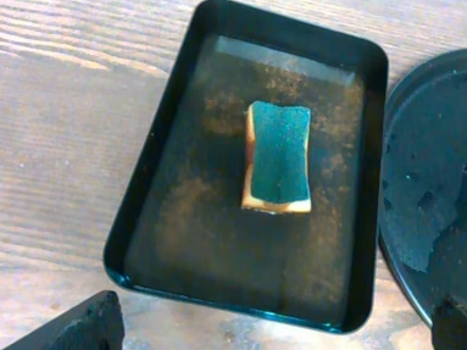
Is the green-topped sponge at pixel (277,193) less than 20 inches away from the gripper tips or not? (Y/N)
Y
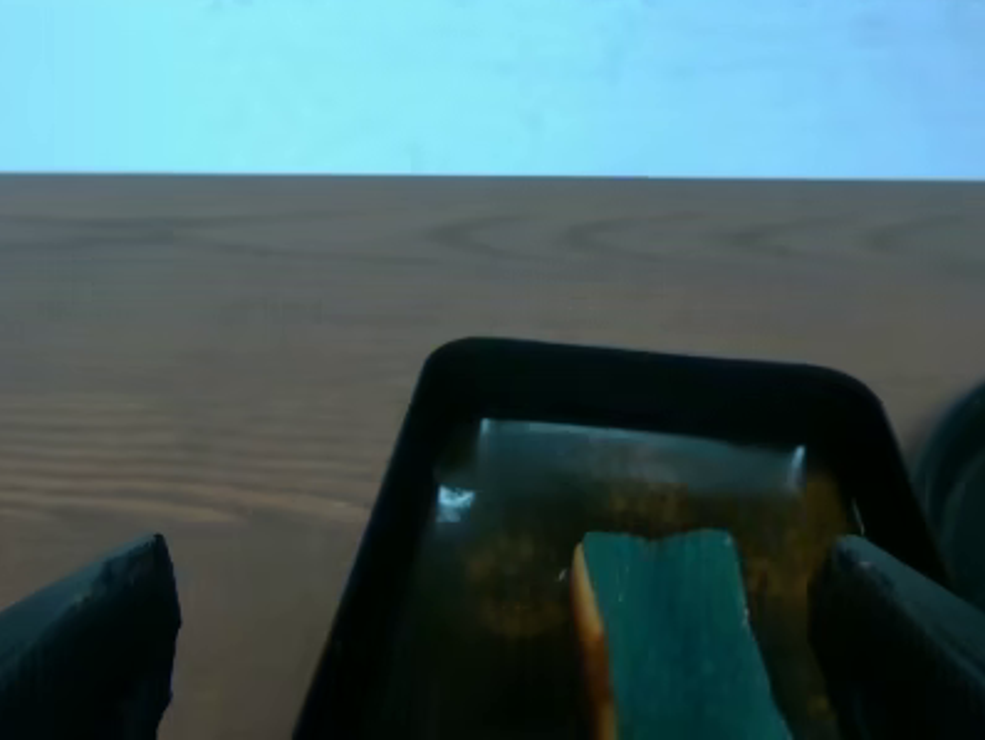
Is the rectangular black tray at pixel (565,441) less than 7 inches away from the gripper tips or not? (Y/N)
N
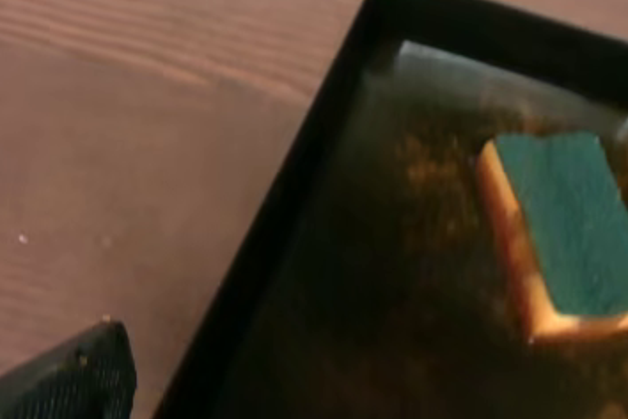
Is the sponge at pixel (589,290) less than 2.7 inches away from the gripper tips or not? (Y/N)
N
